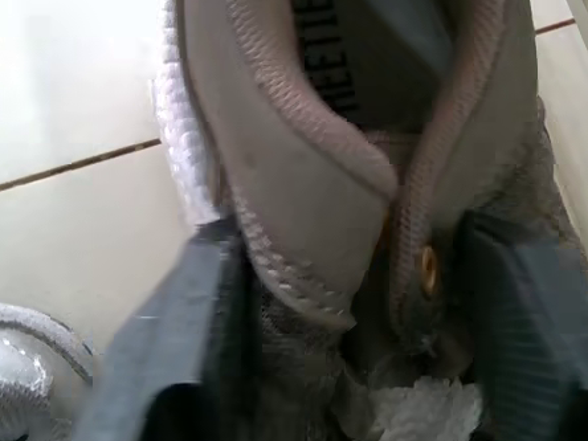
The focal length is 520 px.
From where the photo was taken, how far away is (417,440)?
0.09m

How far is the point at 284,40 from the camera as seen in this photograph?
0.07 metres

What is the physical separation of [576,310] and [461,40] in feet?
0.14

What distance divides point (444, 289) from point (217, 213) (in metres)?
0.04

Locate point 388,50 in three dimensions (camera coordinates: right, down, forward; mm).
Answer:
(18, -33, 98)

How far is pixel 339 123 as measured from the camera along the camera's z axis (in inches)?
2.75

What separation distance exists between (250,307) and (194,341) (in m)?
0.01

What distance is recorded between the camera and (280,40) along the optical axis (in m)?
0.07

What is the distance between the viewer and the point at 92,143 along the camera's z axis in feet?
0.67

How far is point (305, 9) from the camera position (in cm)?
9.9

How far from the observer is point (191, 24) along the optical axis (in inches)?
2.78

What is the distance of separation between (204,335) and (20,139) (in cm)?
17.3

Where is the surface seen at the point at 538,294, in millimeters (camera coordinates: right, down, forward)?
(31, 9, 67)

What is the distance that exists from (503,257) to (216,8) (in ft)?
0.17

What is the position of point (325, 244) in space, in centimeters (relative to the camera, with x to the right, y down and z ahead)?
(0.4, 0.3, 7.4)

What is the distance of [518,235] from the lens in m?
0.07

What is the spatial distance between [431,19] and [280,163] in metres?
0.05

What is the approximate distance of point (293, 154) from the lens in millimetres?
70
